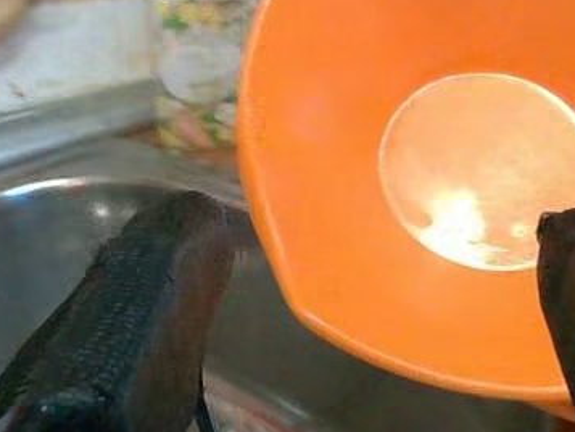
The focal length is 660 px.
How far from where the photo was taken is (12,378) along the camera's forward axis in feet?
0.218

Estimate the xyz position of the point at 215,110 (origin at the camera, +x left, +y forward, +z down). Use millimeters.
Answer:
(55, 499, -81)

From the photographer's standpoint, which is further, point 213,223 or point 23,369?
point 213,223

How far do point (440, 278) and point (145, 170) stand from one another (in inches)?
10.95

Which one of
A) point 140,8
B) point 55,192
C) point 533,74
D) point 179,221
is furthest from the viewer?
point 140,8

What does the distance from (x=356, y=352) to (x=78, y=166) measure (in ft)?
1.096

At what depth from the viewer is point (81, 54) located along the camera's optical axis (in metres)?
0.544

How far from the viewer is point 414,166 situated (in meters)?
0.273

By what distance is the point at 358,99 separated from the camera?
27.4cm

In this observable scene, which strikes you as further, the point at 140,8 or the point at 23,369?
the point at 140,8

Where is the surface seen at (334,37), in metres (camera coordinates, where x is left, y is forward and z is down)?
(-0.020, 0.267, -0.074)

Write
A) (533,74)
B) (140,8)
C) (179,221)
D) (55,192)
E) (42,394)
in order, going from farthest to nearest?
1. (140,8)
2. (55,192)
3. (533,74)
4. (179,221)
5. (42,394)

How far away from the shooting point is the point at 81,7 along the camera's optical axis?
53.3 cm

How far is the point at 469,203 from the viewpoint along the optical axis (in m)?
0.265

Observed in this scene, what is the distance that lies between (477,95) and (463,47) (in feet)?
0.074

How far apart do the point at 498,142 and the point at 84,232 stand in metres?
0.301

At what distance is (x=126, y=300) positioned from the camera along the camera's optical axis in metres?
0.071

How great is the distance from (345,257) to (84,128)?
35.4cm

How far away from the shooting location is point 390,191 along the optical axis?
270 millimetres

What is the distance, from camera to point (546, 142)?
0.270m

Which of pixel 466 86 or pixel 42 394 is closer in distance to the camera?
pixel 42 394

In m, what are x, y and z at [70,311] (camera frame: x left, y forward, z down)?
(0.023, 0.071, 0.010)

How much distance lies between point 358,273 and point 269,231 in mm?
37
